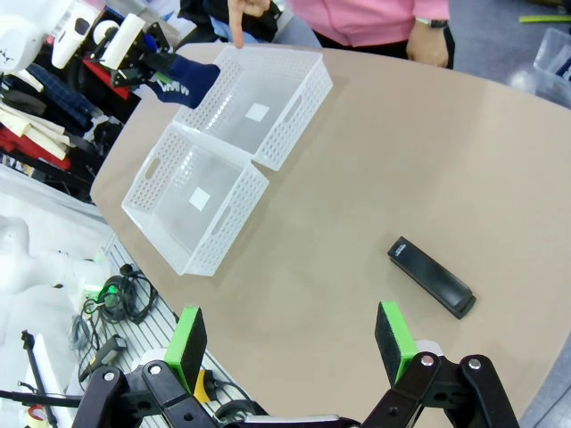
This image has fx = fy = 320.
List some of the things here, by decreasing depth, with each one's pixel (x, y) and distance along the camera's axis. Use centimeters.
clear plastic bin: [189, 201]; 63.9 cm
white plastic basket: [262, 100]; 62.7 cm
wristwatch: [432, 23]; 48.2 cm

